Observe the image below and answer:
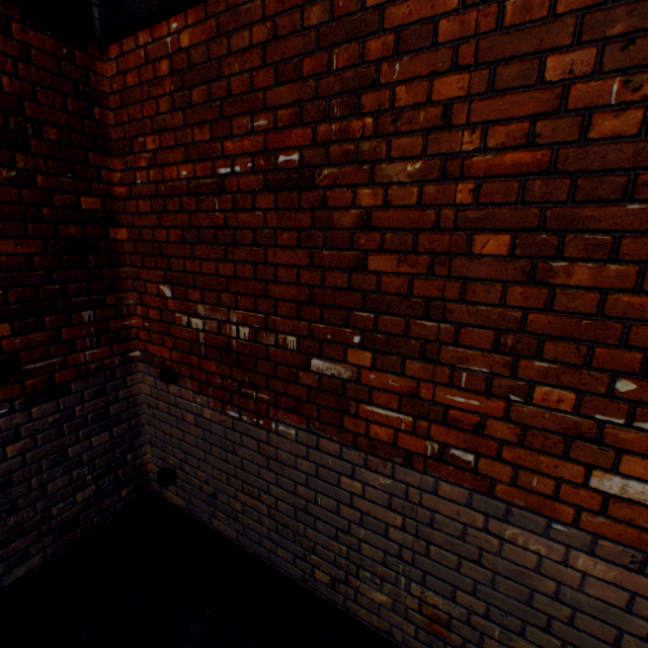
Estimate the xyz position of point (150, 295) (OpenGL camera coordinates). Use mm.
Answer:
(-1338, 222, -2496)

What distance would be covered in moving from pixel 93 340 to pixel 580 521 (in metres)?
3.06

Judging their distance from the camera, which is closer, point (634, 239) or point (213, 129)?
point (634, 239)

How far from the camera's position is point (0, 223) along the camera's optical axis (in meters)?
1.89

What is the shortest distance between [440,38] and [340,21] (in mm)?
473

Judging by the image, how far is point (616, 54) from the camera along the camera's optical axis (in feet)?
3.40

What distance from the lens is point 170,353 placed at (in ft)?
8.25

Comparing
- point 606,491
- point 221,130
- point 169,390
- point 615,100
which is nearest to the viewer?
point 615,100

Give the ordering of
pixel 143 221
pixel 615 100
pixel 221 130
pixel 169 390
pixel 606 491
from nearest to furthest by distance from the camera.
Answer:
pixel 615 100 < pixel 606 491 < pixel 221 130 < pixel 143 221 < pixel 169 390

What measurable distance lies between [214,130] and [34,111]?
1111 mm

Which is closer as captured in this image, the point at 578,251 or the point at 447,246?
the point at 578,251

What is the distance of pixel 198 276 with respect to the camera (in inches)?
86.1

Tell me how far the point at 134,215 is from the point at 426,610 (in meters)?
3.17

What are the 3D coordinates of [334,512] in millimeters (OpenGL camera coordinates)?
(66, -1165, -1999)

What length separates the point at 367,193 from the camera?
4.98ft

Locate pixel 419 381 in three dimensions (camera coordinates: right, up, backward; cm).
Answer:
(46, -28, -157)

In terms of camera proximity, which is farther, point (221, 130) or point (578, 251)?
point (221, 130)

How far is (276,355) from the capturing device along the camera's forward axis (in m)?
1.98

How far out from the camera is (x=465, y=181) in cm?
131

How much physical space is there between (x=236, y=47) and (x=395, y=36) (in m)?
0.89

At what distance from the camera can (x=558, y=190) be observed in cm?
117

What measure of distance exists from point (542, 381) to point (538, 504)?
0.57 m

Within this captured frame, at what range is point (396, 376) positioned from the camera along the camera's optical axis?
1621 mm
